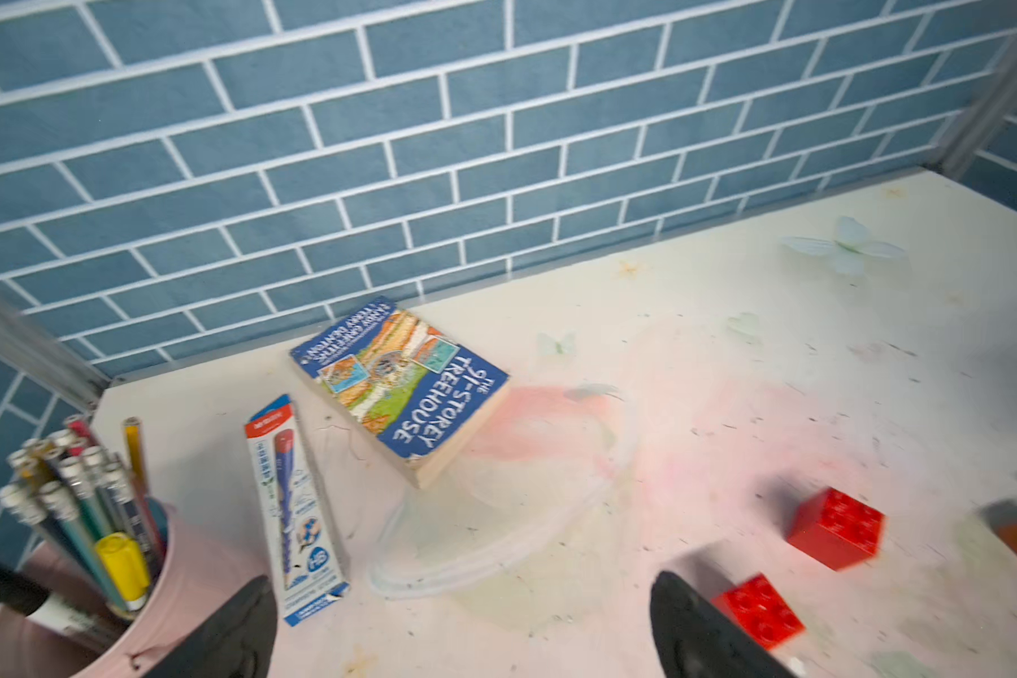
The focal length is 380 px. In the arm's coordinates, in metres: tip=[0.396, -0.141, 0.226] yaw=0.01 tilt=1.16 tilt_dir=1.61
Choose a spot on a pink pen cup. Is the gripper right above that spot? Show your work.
Pink pen cup: pixel (51, 639)
Going straight down, the gripper lands at: (489, 653)
Error right in the image: about -0.253 m
Error up in the image: about 0.004 m
Image right, in the arm's axes = (cos(yaw), sin(yaw)) = (cos(0.01), sin(0.01)) = (1.000, 0.010)
Image up, in the arm's axes = (-sin(yaw), cos(yaw)) = (-0.010, 1.000)
Move = error right * image right + error up * image up = -0.253 * (1.000, 0.010) + 0.004 * (-0.010, 1.000) = (-0.253, 0.001) m
Goal = tip + move = (0.396, -0.141) + (-0.253, 0.001) = (0.143, -0.140) m
Length of the move = sqrt((-0.253)^2 + 0.001^2) = 0.253 m
Lined up (within 0.02 m)? 0.253 >= 0.02, so no
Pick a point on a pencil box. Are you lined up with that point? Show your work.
Pencil box: pixel (297, 516)
Going straight down, the gripper lands at: (489, 653)
Error right in the image: about -0.157 m
Error up in the image: about 0.090 m
Image right, in the arm's axes = (cos(yaw), sin(yaw)) = (cos(0.01), sin(0.01)) = (1.000, 0.010)
Image up, in the arm's axes = (-sin(yaw), cos(yaw)) = (-0.010, 1.000)
Move = error right * image right + error up * image up = -0.157 * (1.000, 0.010) + 0.090 * (-0.010, 1.000) = (-0.158, 0.088) m
Goal = tip + move = (0.396, -0.141) + (-0.158, 0.088) = (0.238, -0.053) m
Length of the move = sqrt((-0.158)^2 + 0.088^2) = 0.181 m
Lined up (within 0.02 m)? 0.181 >= 0.02, so no
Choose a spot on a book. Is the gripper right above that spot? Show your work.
Book: pixel (403, 381)
Going straight down, the gripper lands at: (489, 653)
Error right in the image: about -0.073 m
Error up in the image: about 0.201 m
Image right, in the arm's axes = (cos(yaw), sin(yaw)) = (cos(0.01), sin(0.01)) = (1.000, 0.010)
Image up, in the arm's axes = (-sin(yaw), cos(yaw)) = (-0.010, 1.000)
Move = error right * image right + error up * image up = -0.073 * (1.000, 0.010) + 0.201 * (-0.010, 1.000) = (-0.075, 0.200) m
Goal = tip + move = (0.396, -0.141) + (-0.075, 0.200) = (0.321, 0.059) m
Length of the move = sqrt((-0.075)^2 + 0.200^2) = 0.214 m
Lined up (within 0.02 m)? 0.214 >= 0.02, so no
